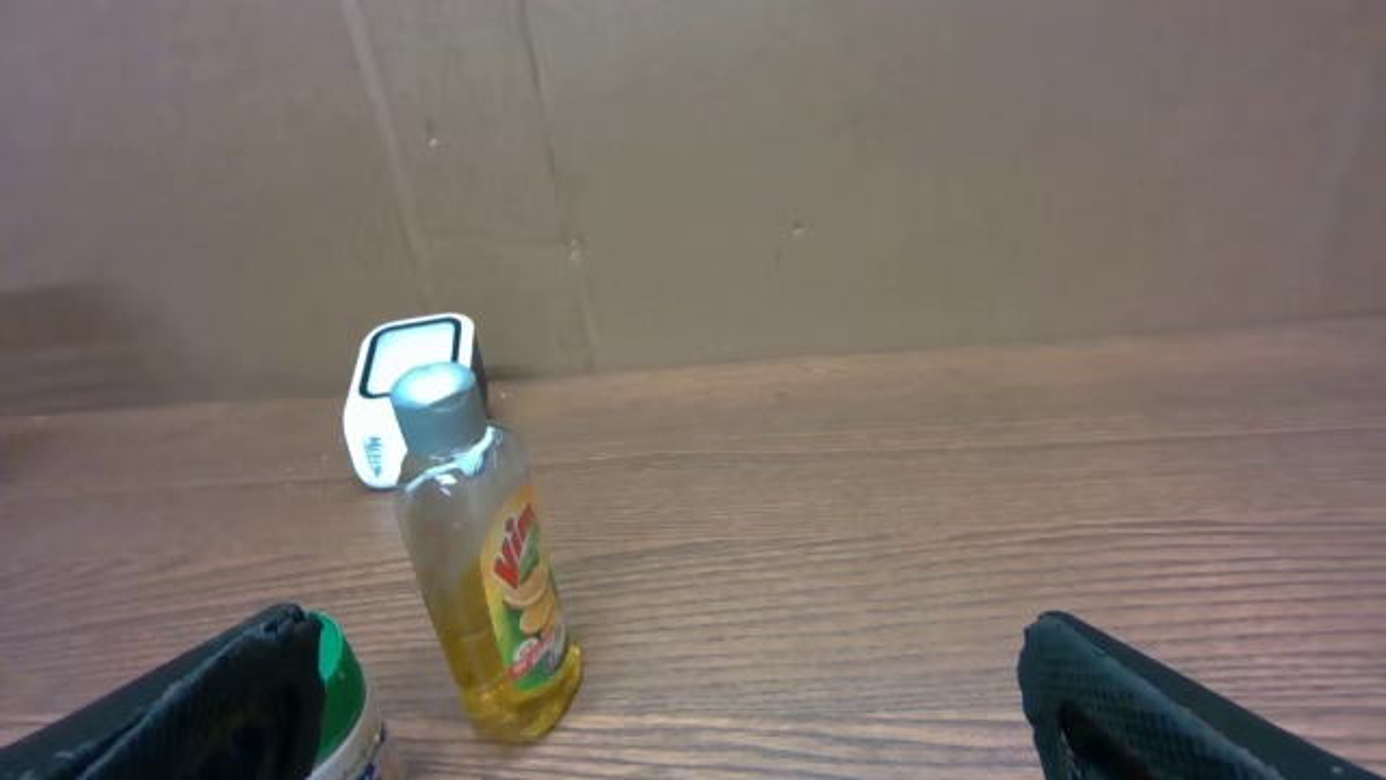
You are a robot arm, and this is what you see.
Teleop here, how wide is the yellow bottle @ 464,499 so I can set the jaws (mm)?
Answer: Somewhere near 50 millimeters.
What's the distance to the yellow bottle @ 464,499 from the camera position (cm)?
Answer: Depth: 25.9 centimeters.
